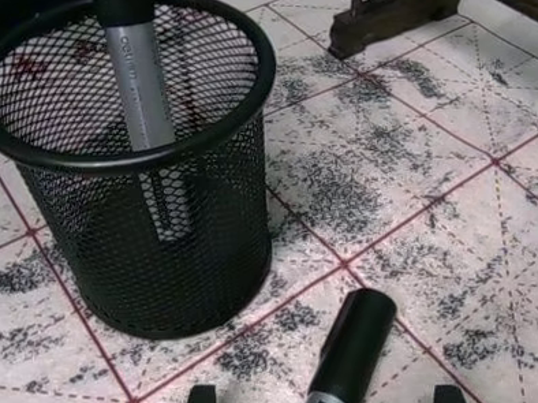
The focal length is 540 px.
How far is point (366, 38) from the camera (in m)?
0.34
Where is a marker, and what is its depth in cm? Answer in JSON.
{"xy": [365, 320], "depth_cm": 20.2}
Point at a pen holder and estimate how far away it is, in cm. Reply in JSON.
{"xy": [47, 108], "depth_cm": 19.6}
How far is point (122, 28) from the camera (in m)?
0.17
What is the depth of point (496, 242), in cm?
24.5
